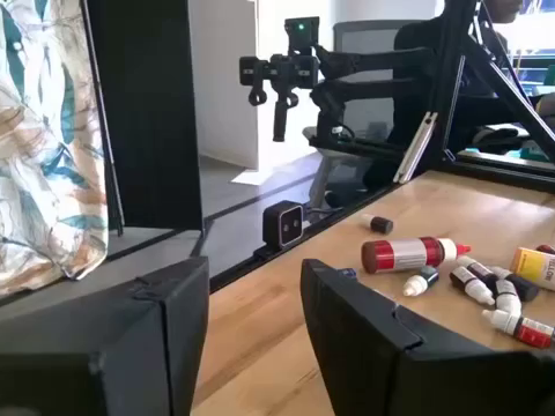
The red bottle at <400, 254> less wide than 0.071 m? Reply YES or NO.

YES

What is the maximum extent of the red bottle at <400, 254>?

It comes to about 0.124 m.

Straight-line distance, the white cap at <480, 294> to the red bottle at <400, 254>?

Close to 0.078 m.

What depth does the camera see the white cap at <480, 294> at?

Close to 0.352 m.

Let me know the depth of the red bottle at <400, 254>.

It's roughly 0.396 m from the lens.

